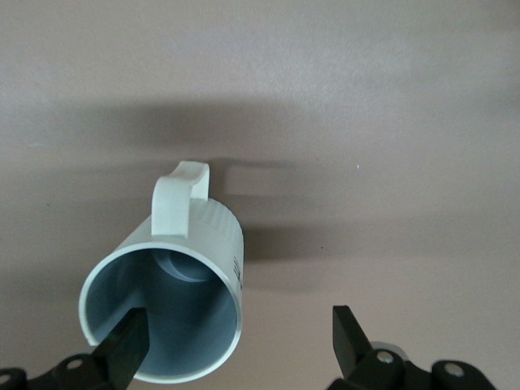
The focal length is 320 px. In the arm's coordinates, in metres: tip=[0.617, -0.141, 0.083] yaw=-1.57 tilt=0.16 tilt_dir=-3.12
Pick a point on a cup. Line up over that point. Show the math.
Cup: pixel (177, 267)
Spot straight below the gripper: (241, 310)
Gap right in the picture ≈ -0.053 m
Gap up in the picture ≈ -0.016 m (as if seen from straight overhead; perspective puts the point's pixel above the landing spot)
Picture right, in the arm's axes = (cos(yaw), sin(yaw)) = (cos(-1.57), sin(-1.57)) = (0.001, -1.000)
Picture up, in the arm's axes = (-sin(yaw), cos(yaw)) = (1.000, 0.001)
Move = gap right × picture right + gap up × picture up = -0.053 × (0.001, -1.000) + (-0.016) × (1.000, 0.001) = (-0.016, 0.053) m
Goal = tip + move = (0.617, -0.141) + (-0.016, 0.053) = (0.601, -0.088) m
Length of the move = √((-0.016)² + 0.053²) = 0.055 m
Already lined up (within 0.02 m)? 0.055 ≥ 0.02, so no
